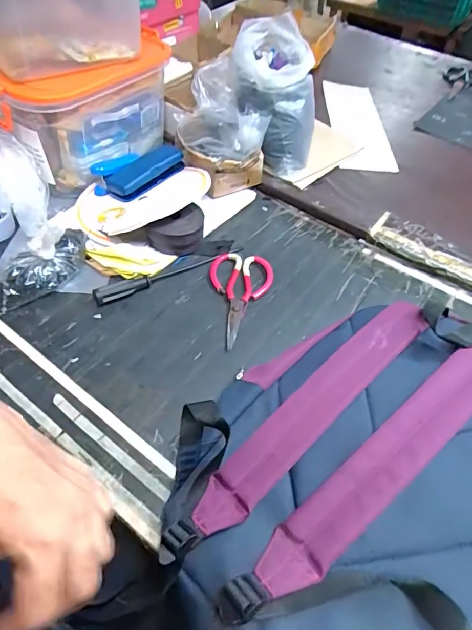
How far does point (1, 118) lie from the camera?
646 millimetres

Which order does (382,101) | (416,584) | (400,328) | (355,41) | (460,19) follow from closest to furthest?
(416,584), (400,328), (382,101), (355,41), (460,19)

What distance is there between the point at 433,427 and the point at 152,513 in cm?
31.4

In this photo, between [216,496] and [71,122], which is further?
[71,122]

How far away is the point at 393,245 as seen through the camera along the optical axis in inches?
28.82

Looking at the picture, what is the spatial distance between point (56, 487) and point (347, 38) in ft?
4.88

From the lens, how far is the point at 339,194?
0.80 metres

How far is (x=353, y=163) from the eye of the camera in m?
0.87

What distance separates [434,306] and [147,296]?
16.00 inches

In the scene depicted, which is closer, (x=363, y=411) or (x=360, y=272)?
(x=363, y=411)

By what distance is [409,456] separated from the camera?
0.41 m

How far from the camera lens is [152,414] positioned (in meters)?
0.51

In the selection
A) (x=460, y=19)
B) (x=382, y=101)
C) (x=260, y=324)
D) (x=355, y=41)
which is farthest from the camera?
(x=460, y=19)

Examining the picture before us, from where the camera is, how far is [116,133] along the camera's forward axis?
772mm

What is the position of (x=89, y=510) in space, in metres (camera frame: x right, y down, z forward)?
(-0.102, 0.137, 0.279)

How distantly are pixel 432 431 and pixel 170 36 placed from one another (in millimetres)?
1056

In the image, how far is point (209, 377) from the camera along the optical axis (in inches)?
21.16

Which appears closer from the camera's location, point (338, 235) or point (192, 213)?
point (192, 213)

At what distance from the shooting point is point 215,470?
0.42m

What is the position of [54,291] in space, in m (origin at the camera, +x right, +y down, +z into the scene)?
(-0.279, -0.036, 0.615)

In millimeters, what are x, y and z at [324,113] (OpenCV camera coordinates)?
(211, -483, 976)

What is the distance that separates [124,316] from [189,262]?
0.15m

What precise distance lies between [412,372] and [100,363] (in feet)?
1.31
